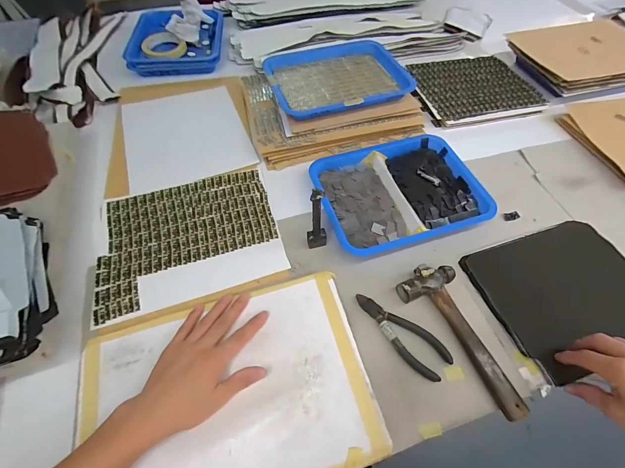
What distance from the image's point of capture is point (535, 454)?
964mm

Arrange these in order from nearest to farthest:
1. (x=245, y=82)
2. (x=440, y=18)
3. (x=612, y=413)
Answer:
(x=612, y=413), (x=245, y=82), (x=440, y=18)

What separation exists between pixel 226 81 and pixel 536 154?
2.261 ft

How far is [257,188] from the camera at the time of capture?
1.904 ft

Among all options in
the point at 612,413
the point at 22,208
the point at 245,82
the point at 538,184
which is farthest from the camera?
the point at 245,82

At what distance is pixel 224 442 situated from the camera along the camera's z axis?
0.36 meters

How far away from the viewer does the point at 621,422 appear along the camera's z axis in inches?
12.31

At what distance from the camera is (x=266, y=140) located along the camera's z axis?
1.977 ft

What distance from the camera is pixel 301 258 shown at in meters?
0.50

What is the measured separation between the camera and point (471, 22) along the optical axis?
0.92 metres

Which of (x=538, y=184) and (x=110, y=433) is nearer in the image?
(x=110, y=433)

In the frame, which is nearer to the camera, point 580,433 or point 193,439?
point 193,439

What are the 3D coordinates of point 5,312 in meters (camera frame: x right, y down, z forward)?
(-0.326, 0.083, 0.348)

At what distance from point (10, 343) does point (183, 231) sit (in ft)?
0.81

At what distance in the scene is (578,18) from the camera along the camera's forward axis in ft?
3.07

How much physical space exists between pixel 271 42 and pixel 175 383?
79.2 cm

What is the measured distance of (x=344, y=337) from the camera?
0.42 m

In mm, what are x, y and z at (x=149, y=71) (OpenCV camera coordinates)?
(-383, -381, 757)

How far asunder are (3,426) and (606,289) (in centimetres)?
82.1

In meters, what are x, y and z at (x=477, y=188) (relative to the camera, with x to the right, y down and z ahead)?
(0.293, -0.081, 0.545)

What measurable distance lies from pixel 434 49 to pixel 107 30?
88.3cm

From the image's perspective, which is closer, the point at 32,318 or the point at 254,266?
the point at 32,318

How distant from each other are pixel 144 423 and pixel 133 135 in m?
0.51
